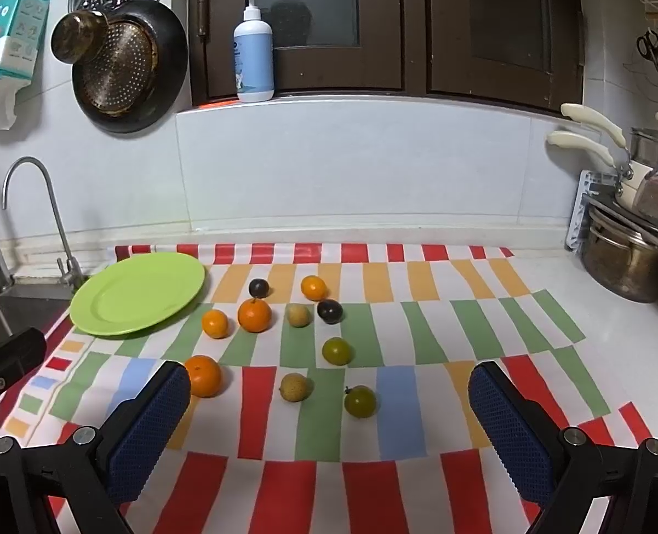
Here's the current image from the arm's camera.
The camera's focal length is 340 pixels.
point <407, 468> distance from viewpoint: 0.23 meters
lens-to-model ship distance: Not found
point <95, 290> to point <58, 247> dist: 0.24 meters
